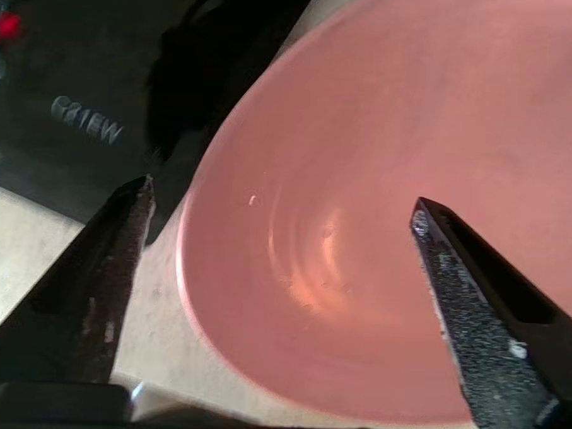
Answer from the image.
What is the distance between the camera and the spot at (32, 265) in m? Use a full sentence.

Seen from the camera, the spot at (32, 265) lies at a depth of 0.165 m.

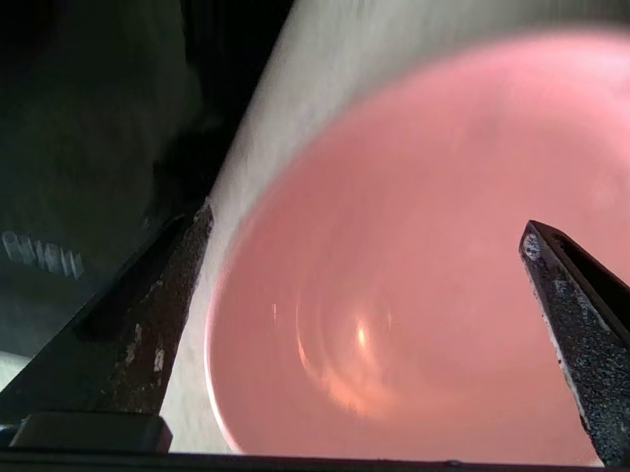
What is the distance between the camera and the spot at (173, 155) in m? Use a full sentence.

Seen from the camera, the spot at (173, 155) lies at a depth of 0.140 m.

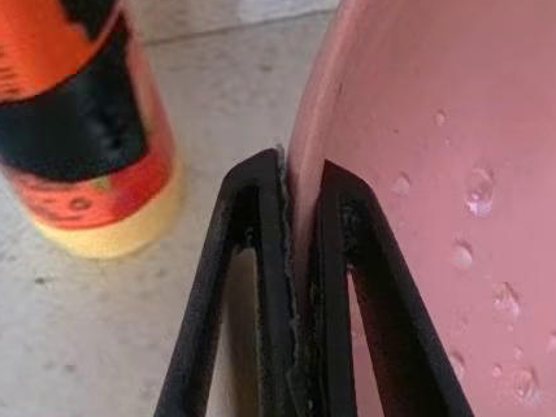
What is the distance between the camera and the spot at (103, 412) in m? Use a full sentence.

Seen from the camera, the spot at (103, 412) lies at a depth of 0.247 m.

